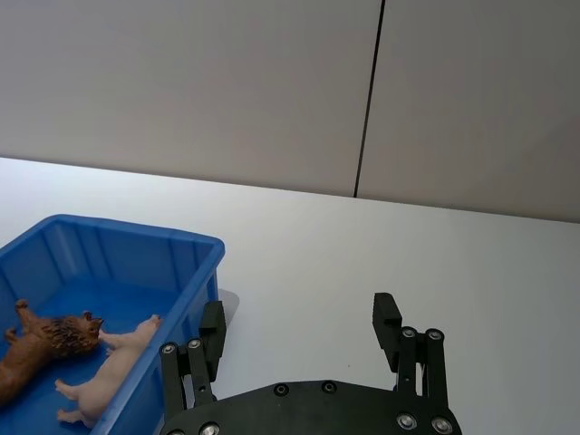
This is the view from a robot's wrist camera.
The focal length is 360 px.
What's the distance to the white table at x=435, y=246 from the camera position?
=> Approx. 44.4 cm
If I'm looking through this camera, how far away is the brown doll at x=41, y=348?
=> Approx. 26.5 cm
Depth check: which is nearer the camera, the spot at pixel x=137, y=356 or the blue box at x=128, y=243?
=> The spot at pixel x=137, y=356
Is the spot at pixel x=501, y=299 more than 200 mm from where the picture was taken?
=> Yes
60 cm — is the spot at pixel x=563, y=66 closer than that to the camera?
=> Yes
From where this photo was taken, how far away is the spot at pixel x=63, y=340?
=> Approx. 27.2 cm
